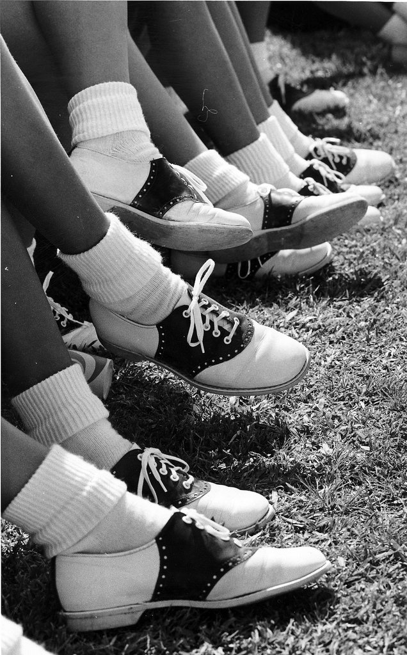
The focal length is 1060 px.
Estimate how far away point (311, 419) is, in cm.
117.4
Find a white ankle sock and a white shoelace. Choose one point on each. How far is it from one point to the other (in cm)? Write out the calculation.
White ankle sock: pixel (127, 276), depth ≈ 108.7 cm
White shoelace: pixel (207, 312), depth ≈ 114.5 cm
Gap in the image plane ≈ 8.9 cm
Depth gap = 114.5 − 108.7 = 5.8 cm
Total distance = √(gap in the image plane² + depth gap²) = √(8.9² + 5.8²) = 10.6 cm
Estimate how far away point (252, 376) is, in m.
1.148
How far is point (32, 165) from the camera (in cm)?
99.8
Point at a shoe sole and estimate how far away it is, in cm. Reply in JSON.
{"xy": [139, 609], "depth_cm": 96.5}
